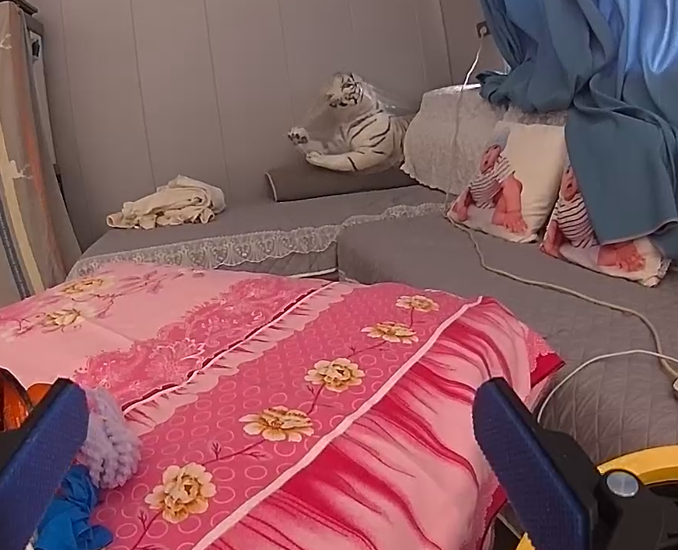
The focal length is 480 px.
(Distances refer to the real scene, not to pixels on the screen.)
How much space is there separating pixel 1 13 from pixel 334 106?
65.10 inches

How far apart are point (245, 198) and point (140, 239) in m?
0.848

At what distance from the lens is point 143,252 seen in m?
1.547

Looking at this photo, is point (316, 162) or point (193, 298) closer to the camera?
point (193, 298)

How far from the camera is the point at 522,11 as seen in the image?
5.233 feet

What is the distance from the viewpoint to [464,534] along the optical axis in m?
0.297

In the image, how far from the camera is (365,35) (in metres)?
2.420

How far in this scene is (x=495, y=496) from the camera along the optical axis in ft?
1.329

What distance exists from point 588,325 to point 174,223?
166.5cm

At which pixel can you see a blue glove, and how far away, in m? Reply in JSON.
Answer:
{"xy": [70, 526], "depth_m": 0.201}

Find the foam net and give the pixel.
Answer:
(108, 436)

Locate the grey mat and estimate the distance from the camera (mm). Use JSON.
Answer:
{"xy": [512, 290], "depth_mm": 909}

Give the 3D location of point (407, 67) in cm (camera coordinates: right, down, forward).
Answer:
(41.1, -117.3, 253.0)

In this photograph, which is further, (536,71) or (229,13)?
(229,13)

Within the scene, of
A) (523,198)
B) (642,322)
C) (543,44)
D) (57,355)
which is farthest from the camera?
(543,44)

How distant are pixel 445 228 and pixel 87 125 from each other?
188.4 cm

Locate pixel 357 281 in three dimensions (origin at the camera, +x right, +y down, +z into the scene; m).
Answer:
(0.053, 0.019, 1.396)

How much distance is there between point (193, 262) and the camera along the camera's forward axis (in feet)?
5.086

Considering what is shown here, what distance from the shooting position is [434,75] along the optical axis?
2585 millimetres

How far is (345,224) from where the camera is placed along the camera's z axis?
1.646 meters
